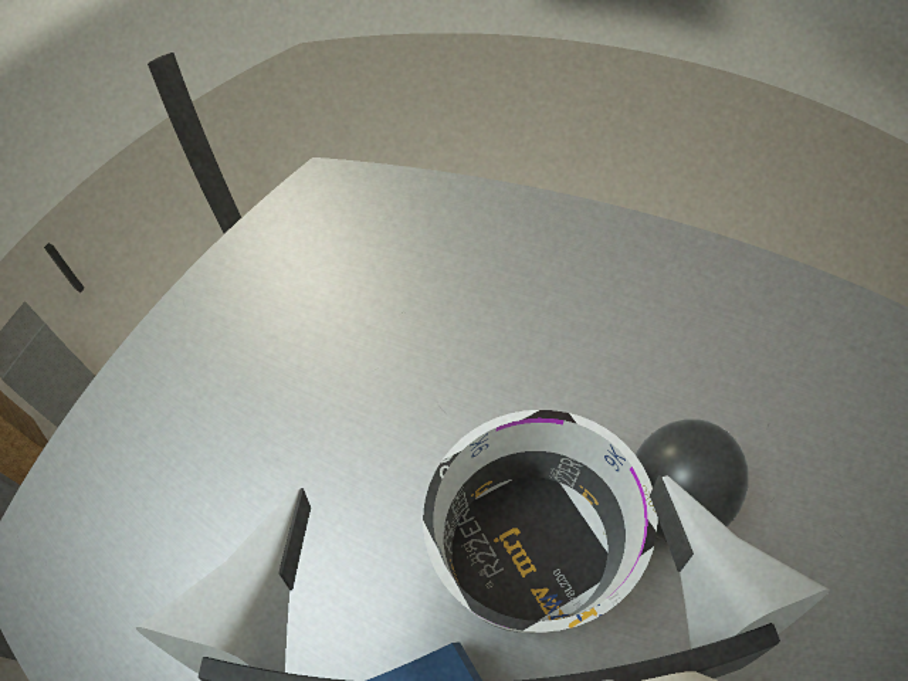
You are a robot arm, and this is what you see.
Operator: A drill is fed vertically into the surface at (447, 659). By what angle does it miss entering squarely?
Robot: 0°
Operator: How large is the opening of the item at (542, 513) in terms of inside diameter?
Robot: 2.9 inches
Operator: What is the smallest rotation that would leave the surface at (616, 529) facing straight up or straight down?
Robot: 89°
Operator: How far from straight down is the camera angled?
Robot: 39°
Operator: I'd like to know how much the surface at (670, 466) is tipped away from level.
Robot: 37°
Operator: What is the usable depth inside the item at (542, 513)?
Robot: 2.4 inches
